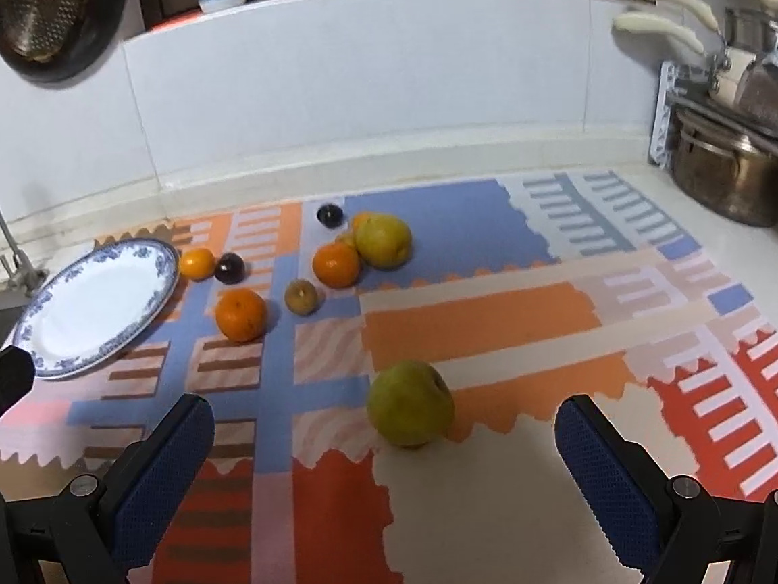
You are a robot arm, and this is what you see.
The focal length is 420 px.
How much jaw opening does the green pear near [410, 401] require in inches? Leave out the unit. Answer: 1.8
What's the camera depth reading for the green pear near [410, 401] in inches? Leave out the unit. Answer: 8.3
